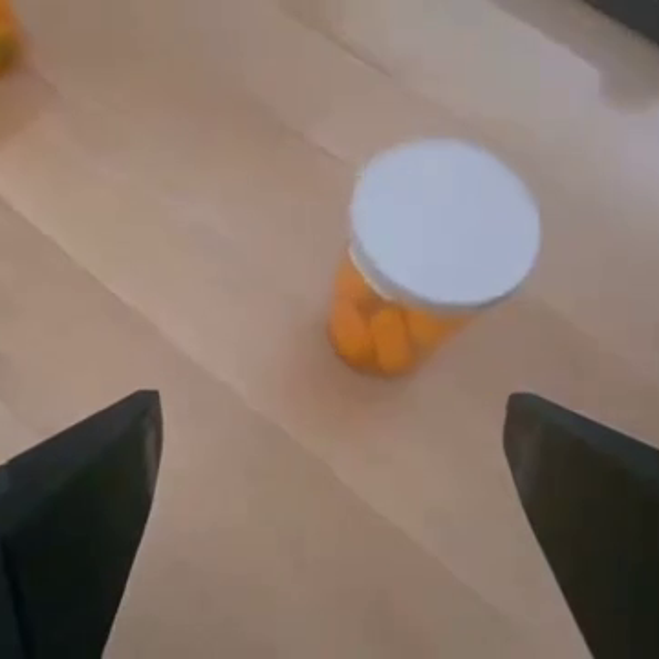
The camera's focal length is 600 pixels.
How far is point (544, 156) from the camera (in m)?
0.244
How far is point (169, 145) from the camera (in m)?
0.227
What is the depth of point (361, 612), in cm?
17.2
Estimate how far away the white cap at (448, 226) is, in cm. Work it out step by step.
Physical span ≈ 4.6 cm
Edges: (352, 226), (539, 226)
Apparent span = 539 − 352 = 187 px
Depth = focal length × physical span / apparent span = 600 × 4.6 / 187 = 14.8 cm
